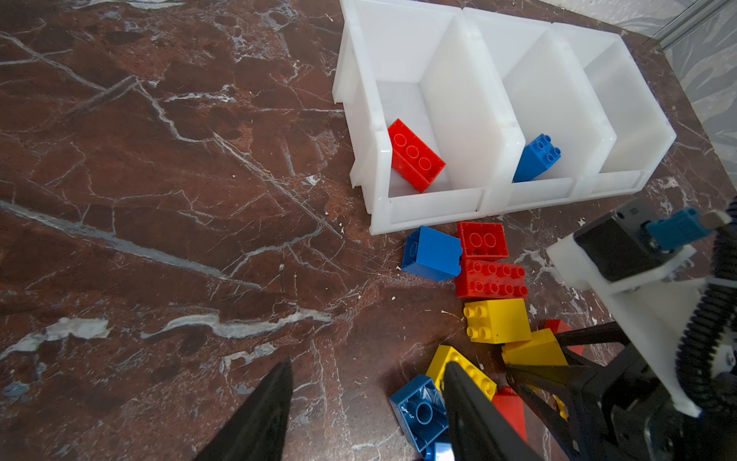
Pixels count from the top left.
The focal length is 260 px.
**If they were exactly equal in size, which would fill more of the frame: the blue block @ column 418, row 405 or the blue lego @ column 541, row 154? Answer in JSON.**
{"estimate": "the blue block"}

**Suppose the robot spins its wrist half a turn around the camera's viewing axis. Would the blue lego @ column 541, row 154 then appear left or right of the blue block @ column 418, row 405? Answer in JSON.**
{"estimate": "left"}

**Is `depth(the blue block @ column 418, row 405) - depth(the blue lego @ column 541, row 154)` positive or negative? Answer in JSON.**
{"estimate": "negative"}

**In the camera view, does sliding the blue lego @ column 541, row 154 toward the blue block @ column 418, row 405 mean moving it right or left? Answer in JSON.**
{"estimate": "left"}

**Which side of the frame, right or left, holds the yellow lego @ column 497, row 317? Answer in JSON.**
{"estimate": "right"}

